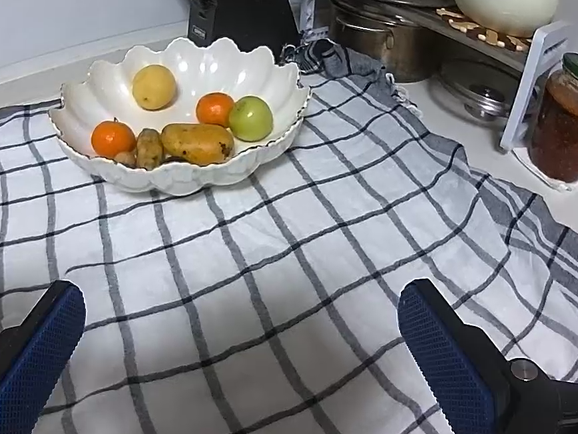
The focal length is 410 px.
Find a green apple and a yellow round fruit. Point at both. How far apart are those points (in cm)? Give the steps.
Green apple: pixel (251, 117), depth ~ 43.7 cm
Yellow round fruit: pixel (154, 87), depth ~ 49.2 cm
Difference across the image ~ 12.6 cm
Depth difference = 49.2 - 43.7 = 5.5 cm
Straight-line distance = sqrt(difference across the image**2 + depth difference**2) = sqrt(12.6**2 + 5.5**2) = 13.7 cm
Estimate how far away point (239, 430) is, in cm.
22.7
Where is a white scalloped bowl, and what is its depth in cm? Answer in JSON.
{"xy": [268, 75], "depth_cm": 50.8}
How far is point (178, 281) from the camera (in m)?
0.325
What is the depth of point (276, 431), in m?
0.226
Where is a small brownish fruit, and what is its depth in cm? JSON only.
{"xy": [149, 147], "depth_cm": 41.2}
